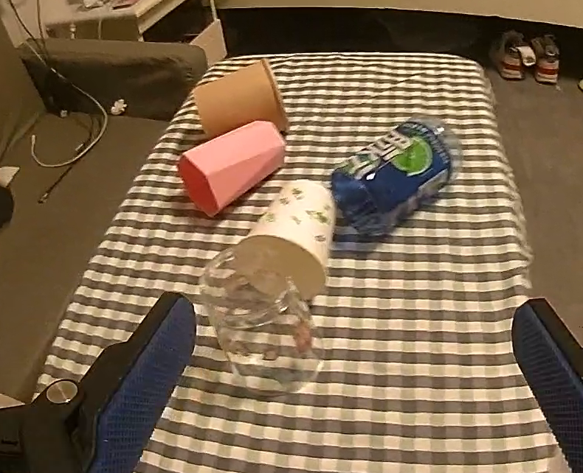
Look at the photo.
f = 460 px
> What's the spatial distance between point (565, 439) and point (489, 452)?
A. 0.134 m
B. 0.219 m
B. 0.219 m
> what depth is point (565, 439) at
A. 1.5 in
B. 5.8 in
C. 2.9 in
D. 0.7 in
C. 2.9 in
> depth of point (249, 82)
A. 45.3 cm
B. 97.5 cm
A. 45.3 cm
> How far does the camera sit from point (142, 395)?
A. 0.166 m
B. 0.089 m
B. 0.089 m
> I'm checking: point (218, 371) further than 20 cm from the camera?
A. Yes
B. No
A. Yes
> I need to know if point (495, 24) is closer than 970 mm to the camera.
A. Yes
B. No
B. No
